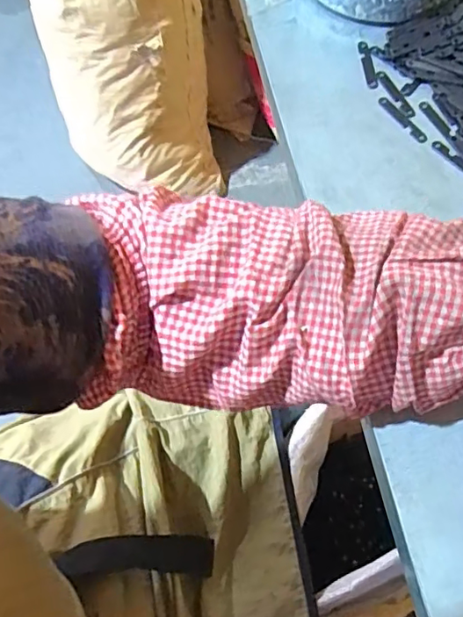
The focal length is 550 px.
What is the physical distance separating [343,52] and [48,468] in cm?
41.1

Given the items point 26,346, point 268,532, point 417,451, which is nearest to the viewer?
point 26,346

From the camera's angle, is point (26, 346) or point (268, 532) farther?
point (268, 532)

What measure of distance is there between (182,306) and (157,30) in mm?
1024

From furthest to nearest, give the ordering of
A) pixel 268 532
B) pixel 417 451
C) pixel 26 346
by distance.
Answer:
pixel 268 532, pixel 417 451, pixel 26 346

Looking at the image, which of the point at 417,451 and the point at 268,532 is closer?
the point at 417,451

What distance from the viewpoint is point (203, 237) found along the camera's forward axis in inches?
11.33

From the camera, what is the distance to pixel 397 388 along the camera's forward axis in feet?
0.86

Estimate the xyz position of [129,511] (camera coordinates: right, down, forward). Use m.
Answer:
(-0.082, 0.175, 0.482)

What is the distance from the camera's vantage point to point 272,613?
46.9 cm

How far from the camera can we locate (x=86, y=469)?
481 mm

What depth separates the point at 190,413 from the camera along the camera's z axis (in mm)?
561

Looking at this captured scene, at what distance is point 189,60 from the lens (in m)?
1.22

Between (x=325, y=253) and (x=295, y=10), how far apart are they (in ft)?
1.04

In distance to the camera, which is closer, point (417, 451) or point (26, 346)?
point (26, 346)

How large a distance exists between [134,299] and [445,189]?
9.00 inches

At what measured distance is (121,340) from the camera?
11.01 inches

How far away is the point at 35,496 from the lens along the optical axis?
44.2 centimetres

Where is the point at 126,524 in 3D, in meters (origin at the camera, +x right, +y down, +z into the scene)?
(-0.082, 0.180, 0.464)

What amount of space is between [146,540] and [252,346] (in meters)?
0.24

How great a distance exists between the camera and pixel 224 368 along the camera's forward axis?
0.30m

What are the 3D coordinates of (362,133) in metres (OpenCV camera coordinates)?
(0.100, -0.127, 0.406)
